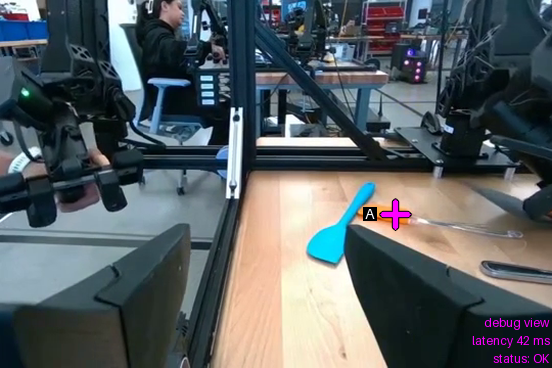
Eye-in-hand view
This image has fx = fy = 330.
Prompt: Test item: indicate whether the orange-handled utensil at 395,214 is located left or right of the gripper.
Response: Right.

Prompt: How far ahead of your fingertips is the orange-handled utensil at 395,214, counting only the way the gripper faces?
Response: Approx. 27.6 centimeters.

